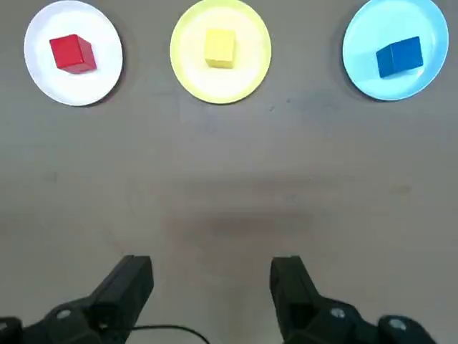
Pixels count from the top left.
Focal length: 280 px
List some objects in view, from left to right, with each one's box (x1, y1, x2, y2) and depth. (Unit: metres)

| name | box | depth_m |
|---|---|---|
| white plate | [24, 0, 123, 106] | 0.508 |
| red cube | [49, 34, 97, 74] | 0.474 |
| yellow plate | [170, 0, 271, 104] | 0.510 |
| yellow cube | [205, 29, 235, 68] | 0.467 |
| light blue plate | [343, 0, 449, 100] | 0.503 |
| blue cube | [376, 37, 424, 78] | 0.467 |

